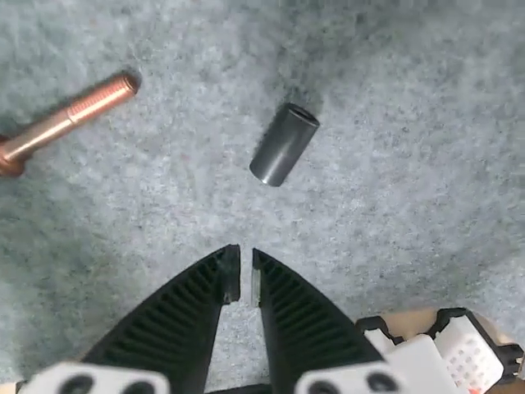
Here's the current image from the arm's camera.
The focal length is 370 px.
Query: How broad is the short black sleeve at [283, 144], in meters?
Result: I'd put it at 0.018 m.
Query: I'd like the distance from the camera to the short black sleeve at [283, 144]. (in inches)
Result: I'd say 6.3 in.
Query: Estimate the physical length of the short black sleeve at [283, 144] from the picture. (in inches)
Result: close to 1.5 in
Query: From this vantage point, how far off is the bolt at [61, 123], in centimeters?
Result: 15.6 cm, roughly.
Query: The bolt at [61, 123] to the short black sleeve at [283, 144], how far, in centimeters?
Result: Close to 9.4 cm.
